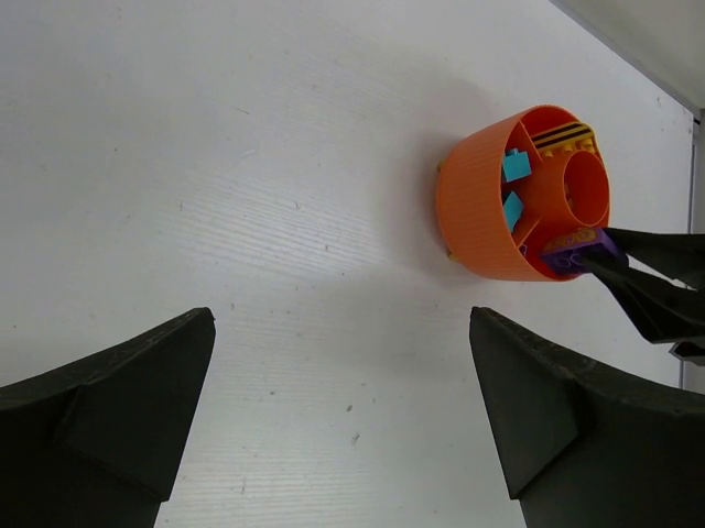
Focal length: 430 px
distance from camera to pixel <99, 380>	8.7 centimeters
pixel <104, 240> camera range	27.9 centimeters
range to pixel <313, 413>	34.7 centimeters
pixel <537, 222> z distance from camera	34.8 centimeters
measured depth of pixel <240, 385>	31.9 centimeters
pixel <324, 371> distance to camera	35.3 centimeters
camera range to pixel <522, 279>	37.9 centimeters
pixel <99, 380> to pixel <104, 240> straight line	22.5 centimeters
